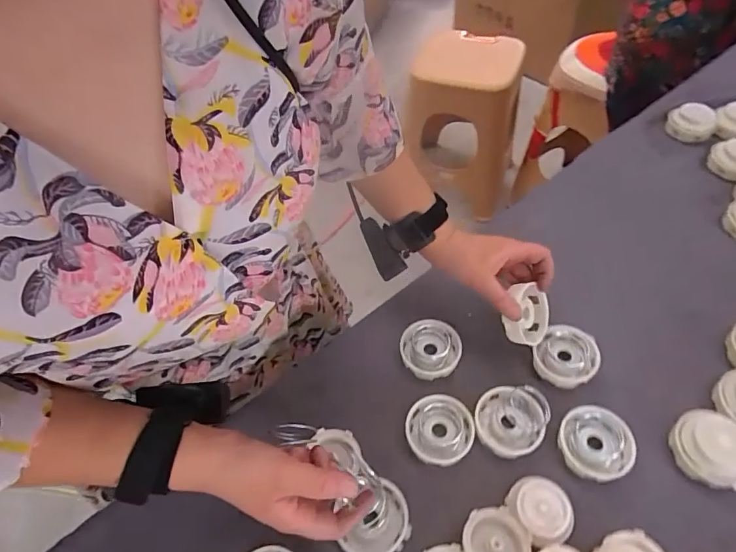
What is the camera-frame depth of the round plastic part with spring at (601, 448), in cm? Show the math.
Opposite edges: (557, 444), (636, 444)
Actual size across the line of sight ≈ 7.1 cm
Apparent size = 636 - 557 = 79 px
Focal length ≈ 470 px
Depth = focal length × actual size / apparent size = 470 × 7.1 / 79 = 42.2 cm
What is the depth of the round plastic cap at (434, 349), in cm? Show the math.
Opposite edges: (399, 349), (462, 349)
Actual size across the line of sight ≈ 6.6 cm
Apparent size = 462 - 399 = 63 px
Depth = focal length × actual size / apparent size = 470 × 6.6 / 63 = 49.2 cm
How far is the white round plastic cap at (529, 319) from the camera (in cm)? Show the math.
Opposite edges: (525, 282), (525, 345)
Actual size across the line of sight ≈ 6.3 cm
Apparent size = 345 - 282 = 63 px
Depth = focal length × actual size / apparent size = 470 × 6.3 / 63 = 47.0 cm
